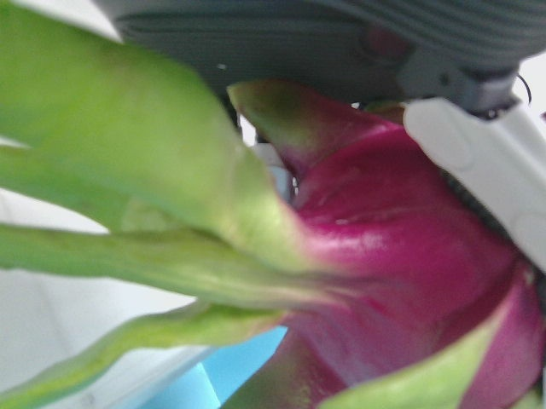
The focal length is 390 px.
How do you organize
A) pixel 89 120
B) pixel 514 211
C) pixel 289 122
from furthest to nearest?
pixel 289 122, pixel 514 211, pixel 89 120

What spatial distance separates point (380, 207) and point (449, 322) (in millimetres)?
39

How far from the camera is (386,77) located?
0.430 ft

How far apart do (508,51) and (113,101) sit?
0.086 metres

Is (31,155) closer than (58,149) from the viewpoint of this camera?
No

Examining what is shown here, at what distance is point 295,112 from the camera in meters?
0.142

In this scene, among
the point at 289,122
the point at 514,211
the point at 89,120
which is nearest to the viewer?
the point at 89,120

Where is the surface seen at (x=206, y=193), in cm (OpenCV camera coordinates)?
(-1.6, -0.2, 9.6)

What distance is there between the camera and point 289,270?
109 millimetres

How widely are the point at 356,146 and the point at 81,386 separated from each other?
0.615ft

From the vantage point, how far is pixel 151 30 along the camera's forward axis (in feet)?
0.424

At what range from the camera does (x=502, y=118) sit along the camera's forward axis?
0.096m

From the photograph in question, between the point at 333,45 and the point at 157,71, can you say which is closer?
the point at 157,71

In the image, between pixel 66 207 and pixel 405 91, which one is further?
pixel 66 207

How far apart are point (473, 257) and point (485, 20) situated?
66 millimetres

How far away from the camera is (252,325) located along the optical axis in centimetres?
13.1

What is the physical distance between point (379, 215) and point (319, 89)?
0.056 m

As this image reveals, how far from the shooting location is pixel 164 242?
106 mm

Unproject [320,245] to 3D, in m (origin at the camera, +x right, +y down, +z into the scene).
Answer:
(0.013, 0.012, 0.111)

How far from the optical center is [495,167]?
0.333 feet

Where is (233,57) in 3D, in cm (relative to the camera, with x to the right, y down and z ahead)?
(-1.4, -4.9, 13.4)

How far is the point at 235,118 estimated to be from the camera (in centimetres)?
16.8

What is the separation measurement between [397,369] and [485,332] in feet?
0.100
